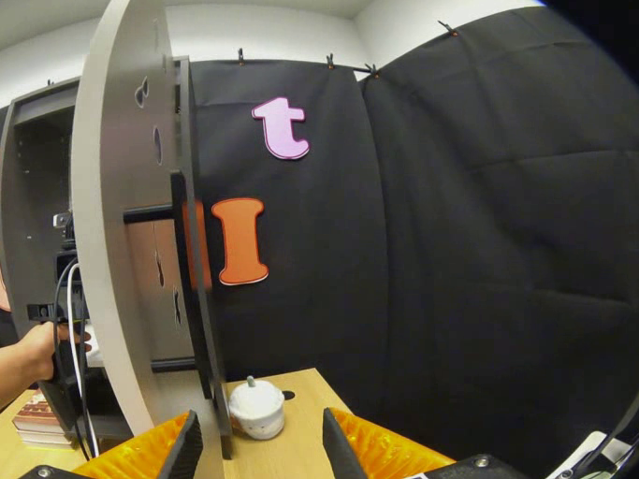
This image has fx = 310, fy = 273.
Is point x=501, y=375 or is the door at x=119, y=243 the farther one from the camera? point x=501, y=375
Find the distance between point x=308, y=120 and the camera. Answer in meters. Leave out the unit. 0.770
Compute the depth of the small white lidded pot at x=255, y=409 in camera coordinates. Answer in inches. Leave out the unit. 17.2
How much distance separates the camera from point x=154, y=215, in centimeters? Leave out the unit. 12.6
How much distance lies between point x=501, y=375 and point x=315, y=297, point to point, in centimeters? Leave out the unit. 55.1
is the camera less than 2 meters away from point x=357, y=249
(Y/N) Y
